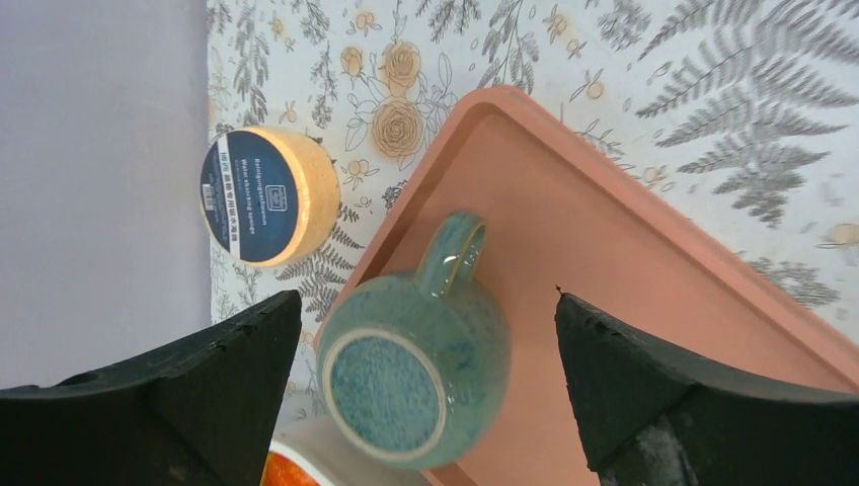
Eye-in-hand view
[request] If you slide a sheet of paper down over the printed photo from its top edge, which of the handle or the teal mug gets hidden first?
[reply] The handle.
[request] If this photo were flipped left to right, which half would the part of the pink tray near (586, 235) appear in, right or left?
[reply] Left.
